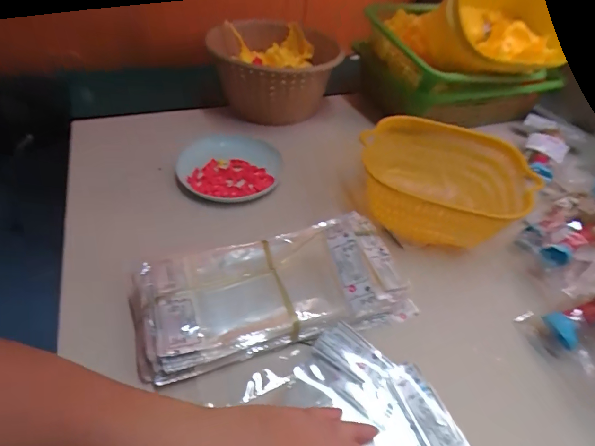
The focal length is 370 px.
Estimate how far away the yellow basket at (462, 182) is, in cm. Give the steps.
Edges: (360, 143), (544, 183)
True size ≈ 25.0 cm
Apparent size = √((544 - 360)² + (183 - 143)²) = 188 px
Depth = focal length · true size / apparent size = 370 · 25.0 / 188 = 49.2 cm
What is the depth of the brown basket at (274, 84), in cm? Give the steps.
Edges: (209, 53), (344, 53)
True size ≈ 23.3 cm
Apparent size = 344 - 209 = 135 px
Depth = focal length · true size / apparent size = 370 · 23.3 / 135 = 63.9 cm
